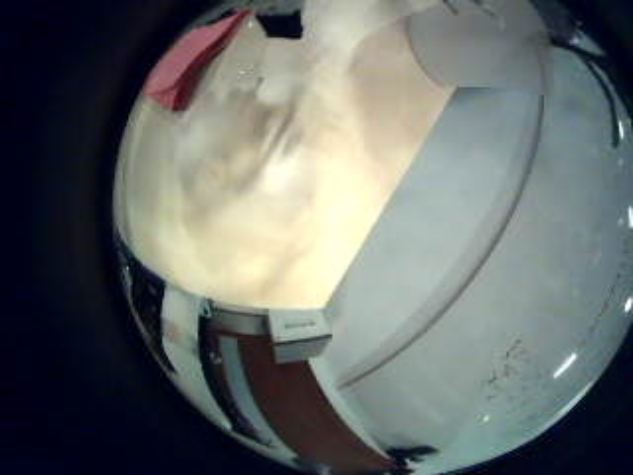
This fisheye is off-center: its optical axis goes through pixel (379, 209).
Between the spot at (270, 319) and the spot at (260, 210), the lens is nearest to the spot at (260, 210).
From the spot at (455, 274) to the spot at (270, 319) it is 1086 mm.
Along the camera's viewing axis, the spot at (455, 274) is 543 mm out.
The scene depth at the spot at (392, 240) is 763 mm.
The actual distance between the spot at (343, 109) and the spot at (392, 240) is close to 675 mm.
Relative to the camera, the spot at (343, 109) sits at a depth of 163 mm.
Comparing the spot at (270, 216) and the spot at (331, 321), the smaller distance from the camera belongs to the spot at (270, 216).
